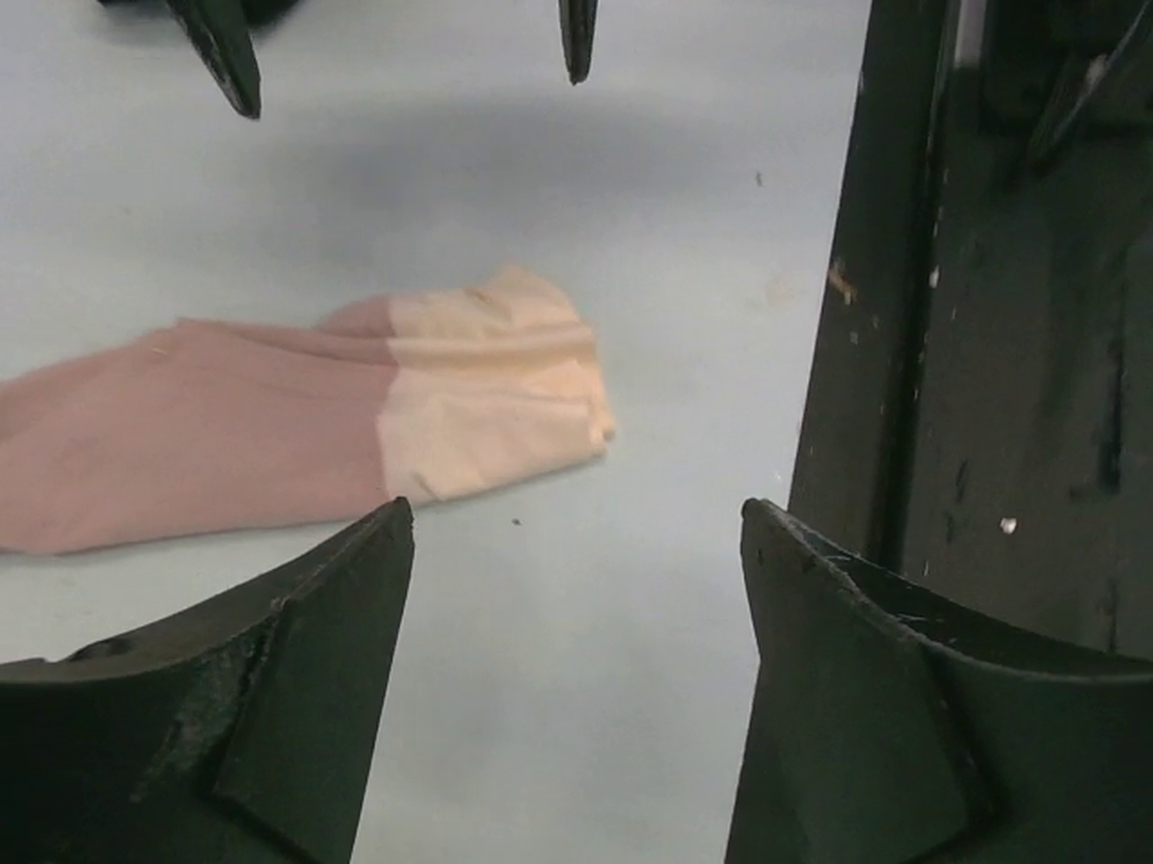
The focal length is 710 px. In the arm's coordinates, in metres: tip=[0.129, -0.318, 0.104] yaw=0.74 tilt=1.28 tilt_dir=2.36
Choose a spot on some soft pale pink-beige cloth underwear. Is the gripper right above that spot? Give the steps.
Soft pale pink-beige cloth underwear: pixel (202, 427)
Where the gripper would land: (628, 595)
Gap right in the image ≈ -0.170 m
Gap up in the image ≈ 0.073 m
Image right, in the arm's axes = (cos(yaw), sin(yaw)) = (cos(0.74), sin(0.74)) = (0.738, 0.674)
Image up, in the arm's axes = (-sin(yaw), cos(yaw)) = (-0.674, 0.738)
Move = gap right × image right + gap up × image up = -0.170 × (0.738, 0.674) + 0.073 × (-0.674, 0.738) = (-0.175, -0.061) m
New position = tip + move = (0.129, -0.318) + (-0.175, -0.061) = (-0.046, -0.379) m
Distance to move = √((-0.175)² + (-0.061)²) = 0.185 m
Lined up (within 0.02 m)? 0.185 ≥ 0.02, so no
